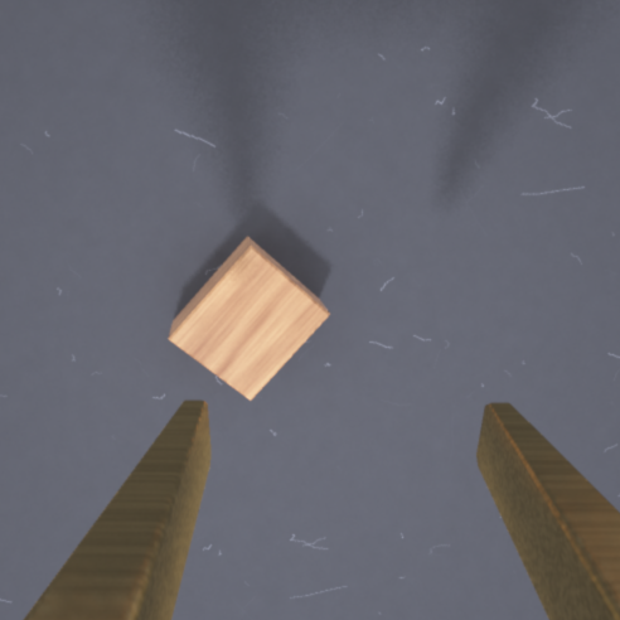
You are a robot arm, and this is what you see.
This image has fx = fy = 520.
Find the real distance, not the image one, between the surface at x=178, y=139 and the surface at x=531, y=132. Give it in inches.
Just about 5in.
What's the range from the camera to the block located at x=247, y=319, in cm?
The depth is 16cm.
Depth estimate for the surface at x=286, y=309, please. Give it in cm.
It's roughly 16cm from the lens.
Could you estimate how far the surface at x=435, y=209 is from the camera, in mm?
Depth: 184mm.
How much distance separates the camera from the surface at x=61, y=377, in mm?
That's 177mm.
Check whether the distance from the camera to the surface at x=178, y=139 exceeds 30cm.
no
